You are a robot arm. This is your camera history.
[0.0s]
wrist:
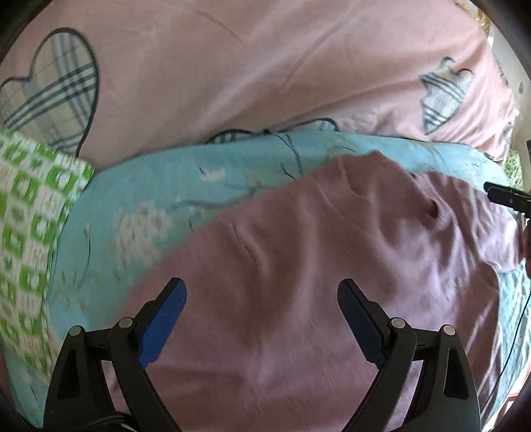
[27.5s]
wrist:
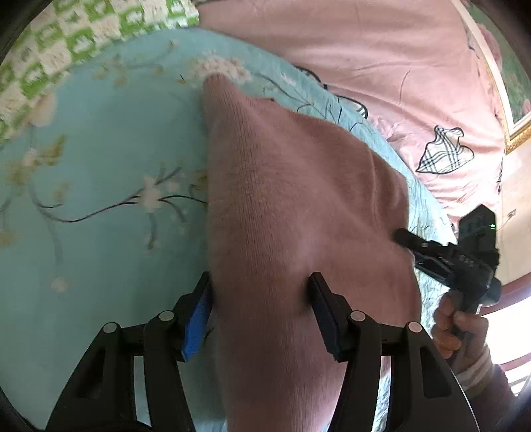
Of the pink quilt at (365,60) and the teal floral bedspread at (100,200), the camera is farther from the pink quilt.
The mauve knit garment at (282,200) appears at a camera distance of 11.6 cm.
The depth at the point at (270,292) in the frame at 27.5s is 9.6 cm.
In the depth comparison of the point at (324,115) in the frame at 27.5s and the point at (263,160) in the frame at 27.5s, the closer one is the point at (263,160) in the frame at 27.5s.
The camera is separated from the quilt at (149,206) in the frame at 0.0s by 20.0 cm.
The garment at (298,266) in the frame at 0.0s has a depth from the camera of 17.7 cm.
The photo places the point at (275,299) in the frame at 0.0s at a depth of 16.5 cm.
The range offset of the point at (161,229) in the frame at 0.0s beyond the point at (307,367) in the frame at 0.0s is 4.4 cm.
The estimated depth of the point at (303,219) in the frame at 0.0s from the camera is 19.9 cm.
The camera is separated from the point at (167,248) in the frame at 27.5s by 14.0 cm.
